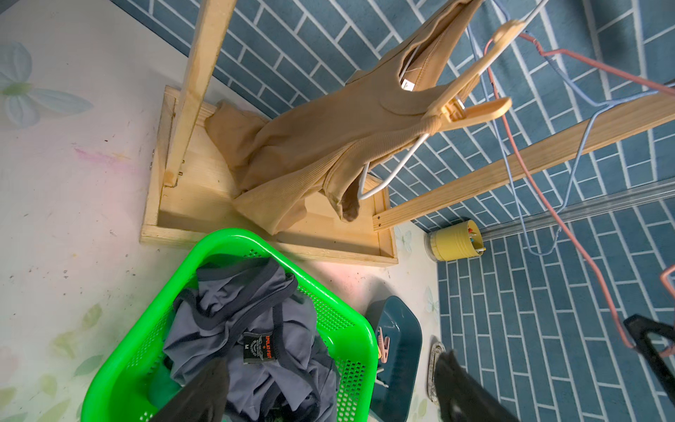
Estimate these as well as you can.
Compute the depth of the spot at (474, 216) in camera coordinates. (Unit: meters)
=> 0.804 m
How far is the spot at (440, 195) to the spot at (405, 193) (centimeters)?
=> 21.2 cm
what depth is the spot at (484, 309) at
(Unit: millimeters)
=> 785 mm
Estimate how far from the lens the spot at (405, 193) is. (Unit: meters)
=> 0.765 m
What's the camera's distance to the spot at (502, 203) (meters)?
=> 0.730 m
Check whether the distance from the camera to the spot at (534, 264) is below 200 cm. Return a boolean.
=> true
